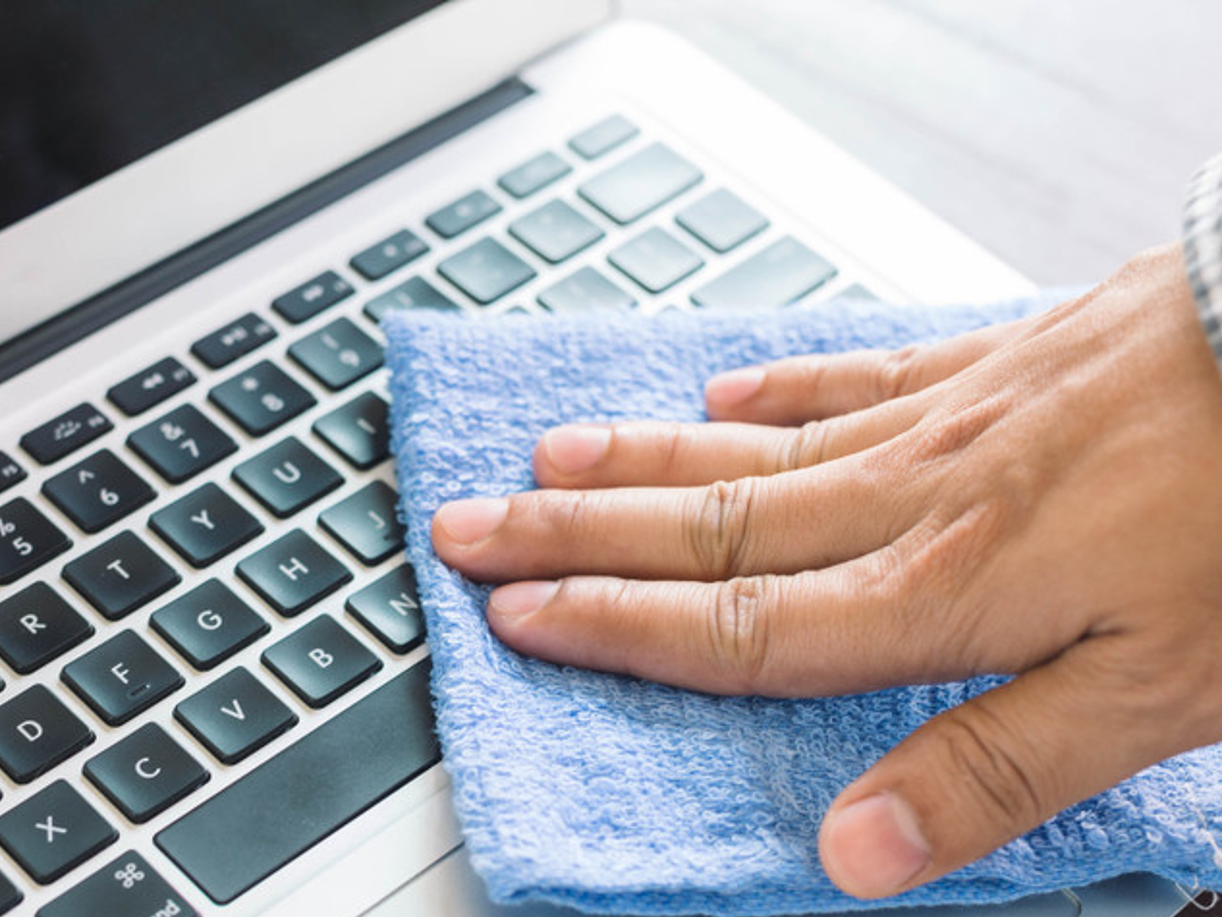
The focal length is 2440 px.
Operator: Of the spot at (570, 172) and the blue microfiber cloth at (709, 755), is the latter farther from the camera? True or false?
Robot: False.
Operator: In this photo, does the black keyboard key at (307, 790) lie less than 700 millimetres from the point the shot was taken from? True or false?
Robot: True.
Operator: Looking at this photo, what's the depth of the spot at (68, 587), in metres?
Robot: 0.405
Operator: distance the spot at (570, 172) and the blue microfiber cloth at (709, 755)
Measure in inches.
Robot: 5.7
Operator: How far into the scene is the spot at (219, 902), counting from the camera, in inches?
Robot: 14.8
